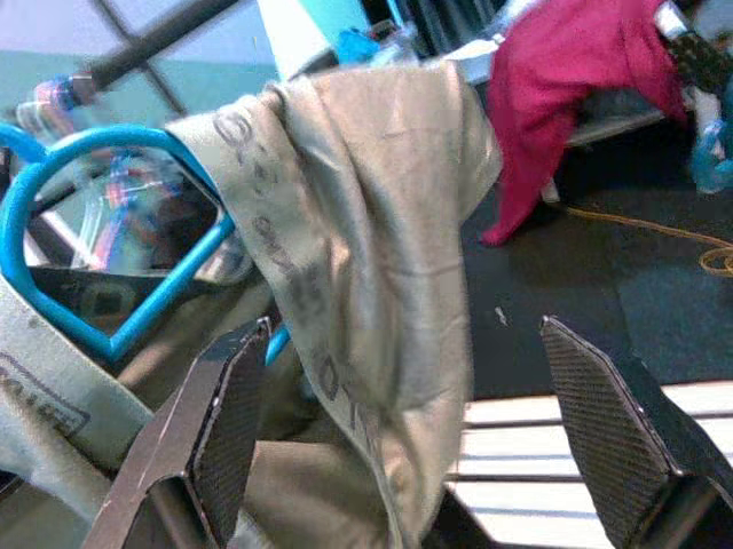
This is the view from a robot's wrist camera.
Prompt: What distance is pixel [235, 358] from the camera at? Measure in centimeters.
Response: 8.9 centimeters

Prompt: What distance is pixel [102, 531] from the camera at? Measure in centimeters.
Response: 6.3 centimeters

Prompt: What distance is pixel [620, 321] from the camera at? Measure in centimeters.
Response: 91.3 centimeters

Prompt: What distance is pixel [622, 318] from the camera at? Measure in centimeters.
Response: 91.7 centimeters

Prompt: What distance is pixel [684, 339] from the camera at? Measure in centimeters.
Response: 84.5 centimeters

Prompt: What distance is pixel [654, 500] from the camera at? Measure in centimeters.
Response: 7.0 centimeters

